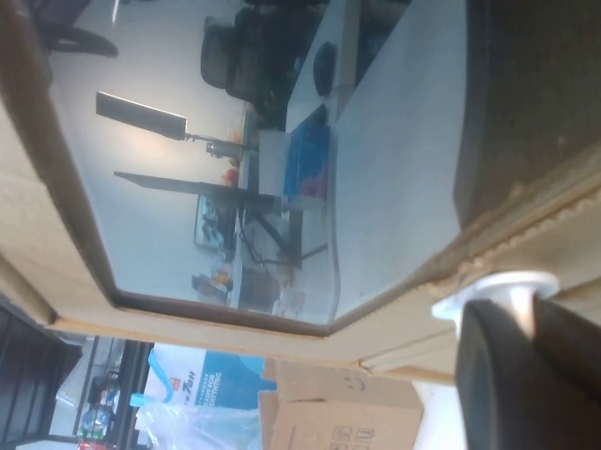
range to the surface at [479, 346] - 101 mm.
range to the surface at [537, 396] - 78 mm.
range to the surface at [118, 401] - 1873 mm.
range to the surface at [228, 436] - 1063 mm.
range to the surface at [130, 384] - 1848 mm.
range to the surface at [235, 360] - 1315 mm.
